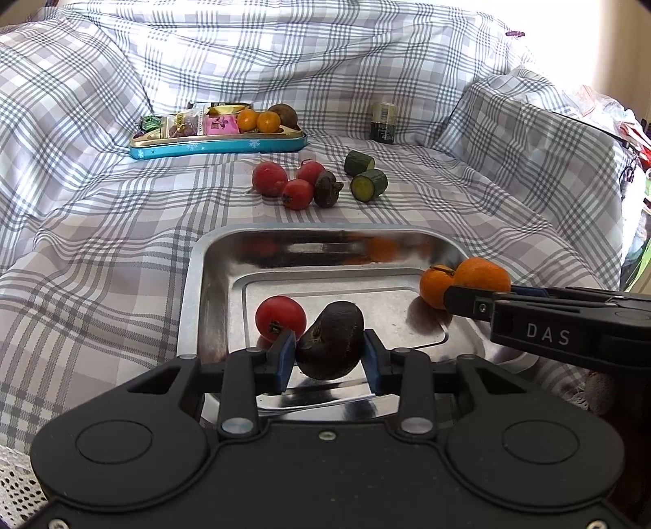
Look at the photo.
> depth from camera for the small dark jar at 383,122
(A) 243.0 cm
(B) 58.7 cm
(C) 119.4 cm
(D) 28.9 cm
B
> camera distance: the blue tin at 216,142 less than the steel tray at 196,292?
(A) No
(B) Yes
A
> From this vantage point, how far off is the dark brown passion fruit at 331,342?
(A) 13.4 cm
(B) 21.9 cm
A
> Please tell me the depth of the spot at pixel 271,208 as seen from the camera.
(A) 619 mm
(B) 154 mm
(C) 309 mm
C
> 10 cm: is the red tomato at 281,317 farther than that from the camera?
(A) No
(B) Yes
B
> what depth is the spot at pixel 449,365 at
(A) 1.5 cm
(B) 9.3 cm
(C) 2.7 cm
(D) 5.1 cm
B
